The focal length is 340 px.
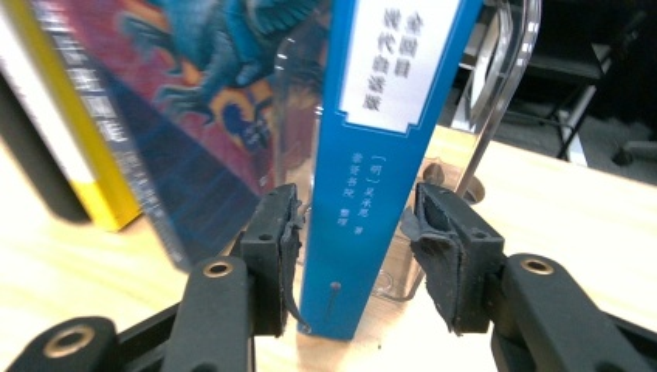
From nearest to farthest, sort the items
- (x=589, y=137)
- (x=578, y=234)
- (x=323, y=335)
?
(x=323, y=335)
(x=578, y=234)
(x=589, y=137)

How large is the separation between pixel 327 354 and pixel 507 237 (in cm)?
14.7

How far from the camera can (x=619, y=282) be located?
209mm

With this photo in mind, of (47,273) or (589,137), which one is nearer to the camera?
(47,273)

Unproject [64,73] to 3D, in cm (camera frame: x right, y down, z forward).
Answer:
(-11.2, -4.8, 14.1)

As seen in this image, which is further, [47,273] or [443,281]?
[47,273]

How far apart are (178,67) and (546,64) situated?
1387 mm

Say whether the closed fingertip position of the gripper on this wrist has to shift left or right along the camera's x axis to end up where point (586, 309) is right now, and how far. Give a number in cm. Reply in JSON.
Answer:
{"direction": "right", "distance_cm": 3.3}

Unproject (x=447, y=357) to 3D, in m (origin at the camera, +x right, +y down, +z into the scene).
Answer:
(0.059, 0.085, 0.166)

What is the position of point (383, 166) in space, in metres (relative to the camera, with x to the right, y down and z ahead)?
(0.013, -0.004, 0.076)

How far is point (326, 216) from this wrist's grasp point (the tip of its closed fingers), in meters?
0.026

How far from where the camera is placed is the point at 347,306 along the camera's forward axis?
130mm

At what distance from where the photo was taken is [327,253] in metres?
0.098

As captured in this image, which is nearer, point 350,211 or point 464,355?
point 350,211

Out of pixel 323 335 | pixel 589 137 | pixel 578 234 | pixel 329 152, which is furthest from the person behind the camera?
pixel 589 137

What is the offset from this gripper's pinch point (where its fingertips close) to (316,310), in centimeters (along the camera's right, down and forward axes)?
(-1.3, 4.5, 2.5)

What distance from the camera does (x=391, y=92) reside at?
0.078 metres

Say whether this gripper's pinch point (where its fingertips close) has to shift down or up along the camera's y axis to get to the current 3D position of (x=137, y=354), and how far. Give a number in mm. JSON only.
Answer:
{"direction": "down", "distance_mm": 24}

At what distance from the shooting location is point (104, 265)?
0.186 meters

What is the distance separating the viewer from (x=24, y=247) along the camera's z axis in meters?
0.191

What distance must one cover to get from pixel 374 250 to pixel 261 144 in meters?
0.138

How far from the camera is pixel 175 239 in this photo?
0.534 feet

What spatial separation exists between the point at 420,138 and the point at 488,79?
0.052 meters

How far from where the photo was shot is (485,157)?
0.298 metres

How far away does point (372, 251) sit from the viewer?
9.5 centimetres

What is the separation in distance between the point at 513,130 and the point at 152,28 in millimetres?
1786

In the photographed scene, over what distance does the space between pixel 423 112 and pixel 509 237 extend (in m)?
0.193
